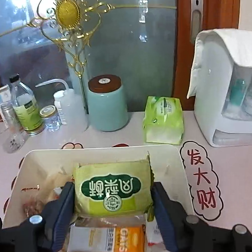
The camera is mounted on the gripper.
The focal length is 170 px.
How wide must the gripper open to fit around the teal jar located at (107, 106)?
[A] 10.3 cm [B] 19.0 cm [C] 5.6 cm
[A]
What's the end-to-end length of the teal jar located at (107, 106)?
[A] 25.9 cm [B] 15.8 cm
[B]
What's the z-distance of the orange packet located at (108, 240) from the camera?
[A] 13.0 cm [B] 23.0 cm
[B]
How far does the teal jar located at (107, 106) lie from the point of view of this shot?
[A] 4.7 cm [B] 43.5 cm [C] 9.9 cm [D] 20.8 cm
[B]
